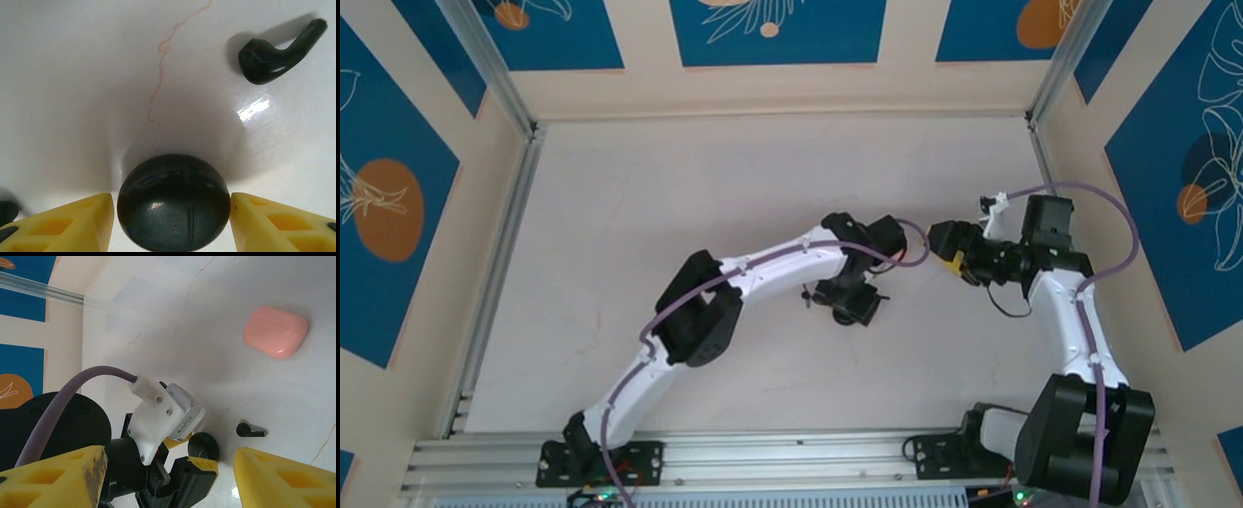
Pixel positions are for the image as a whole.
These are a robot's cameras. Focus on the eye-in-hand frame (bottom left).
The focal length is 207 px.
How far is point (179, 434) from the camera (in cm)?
19.3
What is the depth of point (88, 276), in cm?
74.6
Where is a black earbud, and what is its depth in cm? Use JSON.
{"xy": [249, 430], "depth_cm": 23.4}
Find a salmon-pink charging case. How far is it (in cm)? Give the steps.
Pixel: (275, 331)
Edges: (249, 318), (301, 343)
Apparent span = √((301 − 249)² + (343 − 318)²) = 58 px
Actual span ≈ 5.8 cm
Depth = focal length × actual span / apparent span = 207 × 5.8 / 58 = 20.7 cm
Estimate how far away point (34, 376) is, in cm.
78.1
